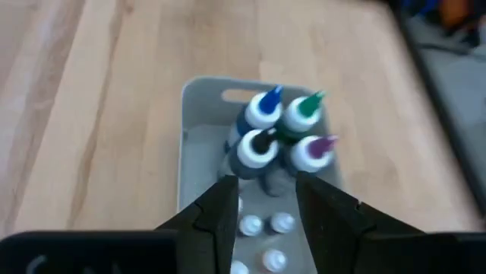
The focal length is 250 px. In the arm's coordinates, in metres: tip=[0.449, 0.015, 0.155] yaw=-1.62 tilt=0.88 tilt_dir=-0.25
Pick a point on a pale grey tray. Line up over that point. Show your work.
Pale grey tray: at (203, 160)
Going straight down, the gripper lands at: (218, 230)
Gap right in the picture ≈ -0.022 m
Gap up in the picture ≈ 0.072 m
Picture right, in the arm's axes = (cos(yaw), sin(yaw)) = (cos(-1.62), sin(-1.62)) = (-0.049, -0.999)
Picture up, in the arm's axes = (-sin(yaw), cos(yaw)) = (0.999, -0.049)
Move = gap right × picture right + gap up × picture up = -0.022 × (-0.049, -0.999) + 0.072 × (0.999, -0.049) = (0.073, 0.018) m
Target = tip + move = (0.449, 0.015) + (0.073, 0.018) = (0.522, 0.033) m
Distance to move = √(0.073² + 0.018²) = 0.075 m
Lined up before the move (within 0.02 m)? 0.075 ≥ 0.02, so no
